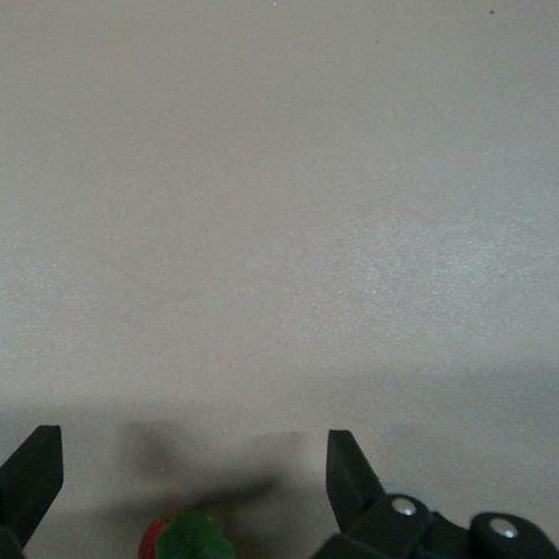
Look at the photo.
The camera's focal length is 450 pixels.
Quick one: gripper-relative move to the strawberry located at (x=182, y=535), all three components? Left 0.003 metres; down 0.016 metres; back 0.022 metres.
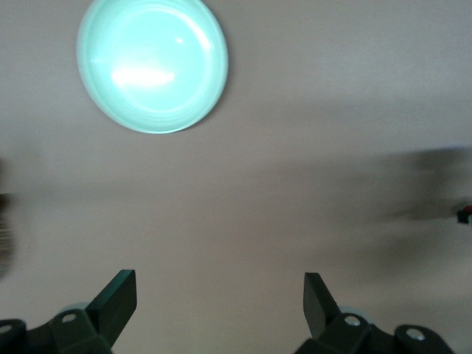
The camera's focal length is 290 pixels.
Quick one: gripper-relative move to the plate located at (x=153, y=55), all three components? Left 0.113 metres; up 0.220 metres; forward 0.267 metres.
